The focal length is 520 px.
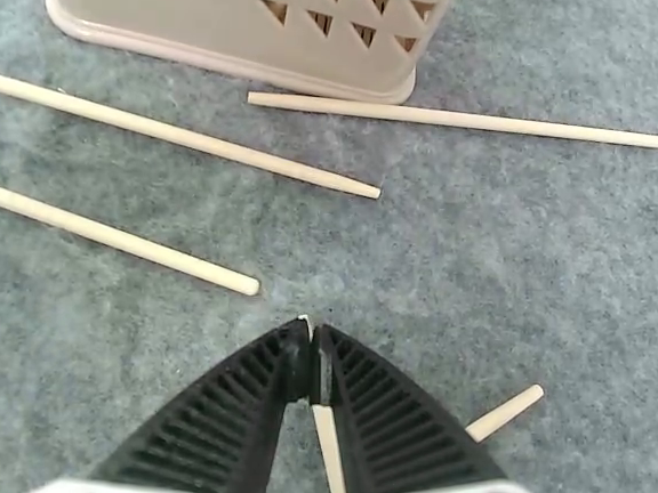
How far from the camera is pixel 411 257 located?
188 mm

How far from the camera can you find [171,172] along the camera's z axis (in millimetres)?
183

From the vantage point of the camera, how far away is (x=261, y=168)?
189 mm

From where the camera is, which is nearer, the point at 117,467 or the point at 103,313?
the point at 117,467

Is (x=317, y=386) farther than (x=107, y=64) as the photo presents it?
No

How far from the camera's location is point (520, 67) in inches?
8.77

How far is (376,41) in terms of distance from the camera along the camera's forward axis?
0.177m

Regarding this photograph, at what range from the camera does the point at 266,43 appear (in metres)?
0.186

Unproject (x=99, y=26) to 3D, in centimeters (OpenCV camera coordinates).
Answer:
(-8.3, -7.9, 18.9)

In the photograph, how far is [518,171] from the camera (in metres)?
0.210

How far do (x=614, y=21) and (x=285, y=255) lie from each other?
0.651 feet

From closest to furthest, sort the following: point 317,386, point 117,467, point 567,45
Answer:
point 117,467
point 317,386
point 567,45

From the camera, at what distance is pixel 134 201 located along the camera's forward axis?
17.7cm

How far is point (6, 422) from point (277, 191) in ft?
0.355

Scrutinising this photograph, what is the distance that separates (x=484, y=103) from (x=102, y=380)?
17.6 centimetres

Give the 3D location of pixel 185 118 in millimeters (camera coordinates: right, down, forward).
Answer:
(-52, -47, 191)

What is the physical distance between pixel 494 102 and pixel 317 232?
3.82 inches
